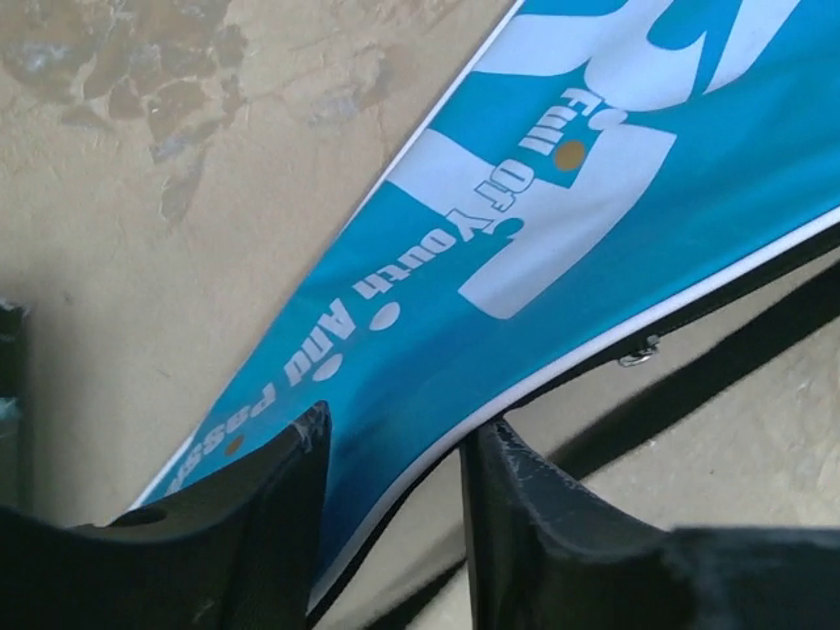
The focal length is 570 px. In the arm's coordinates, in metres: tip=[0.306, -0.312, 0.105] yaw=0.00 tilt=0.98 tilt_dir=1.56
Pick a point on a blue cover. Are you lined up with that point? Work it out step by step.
Blue cover: pixel (659, 134)
Spot straight below the gripper: (408, 415)
Error right in the image ≈ 0.086 m
Error up in the image ≈ 0.097 m
Image right, in the arm's axes = (cos(yaw), sin(yaw)) = (cos(0.00), sin(0.00)) = (1.000, 0.000)
Image up, in the arm's axes = (-sin(yaw), cos(yaw)) = (0.000, 1.000)
Move = error right · image right + error up · image up = 0.086 · (1.000, 0.000) + 0.097 · (0.000, 1.000) = (0.086, 0.097) m
Target = tip + move = (0.306, -0.312) + (0.086, 0.097) = (0.392, -0.215) m
Distance to move = √(0.086² + 0.097²) = 0.130 m
Lined up (within 0.02 m)? 0.130 ≥ 0.02, so no
